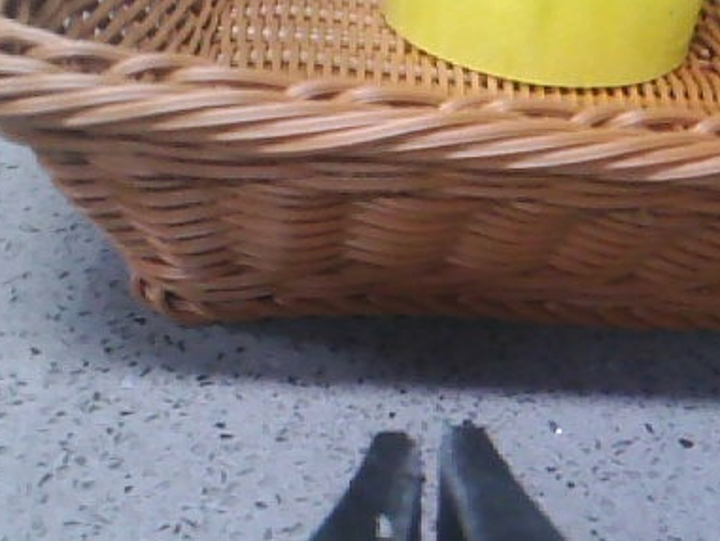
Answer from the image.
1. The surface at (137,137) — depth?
Its depth is about 14.8 cm.
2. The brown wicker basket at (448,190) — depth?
Its depth is about 15.8 cm.
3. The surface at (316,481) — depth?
Its depth is about 16.9 cm.
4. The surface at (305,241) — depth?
Its depth is about 17.5 cm.
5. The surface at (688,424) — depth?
Its depth is about 18.7 cm.
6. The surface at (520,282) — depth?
Its depth is about 19.1 cm.
